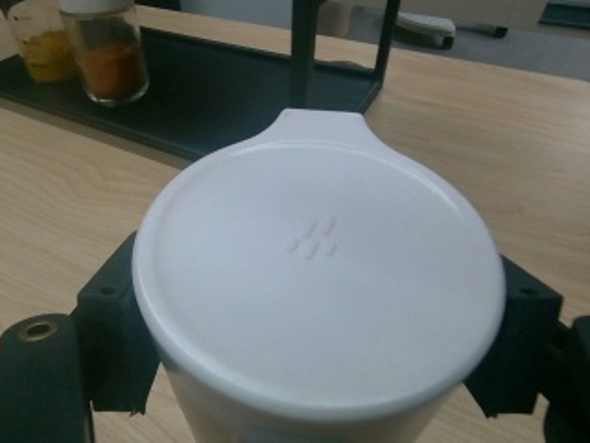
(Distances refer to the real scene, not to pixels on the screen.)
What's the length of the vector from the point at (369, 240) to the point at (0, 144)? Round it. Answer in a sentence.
The 3D distance between the point at (369, 240) and the point at (0, 144) comes to 42 cm.
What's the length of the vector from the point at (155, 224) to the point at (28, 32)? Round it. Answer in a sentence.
The 3D distance between the point at (155, 224) and the point at (28, 32) comes to 44 cm.
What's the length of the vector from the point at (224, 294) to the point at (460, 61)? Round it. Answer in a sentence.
The 3D distance between the point at (224, 294) and the point at (460, 61) comes to 53 cm.
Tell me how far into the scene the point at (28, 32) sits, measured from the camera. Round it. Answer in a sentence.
The distance between the lens and the point at (28, 32) is 38 cm.
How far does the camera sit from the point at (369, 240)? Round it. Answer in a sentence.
From the look of it, the point at (369, 240) is 7 cm from the camera.
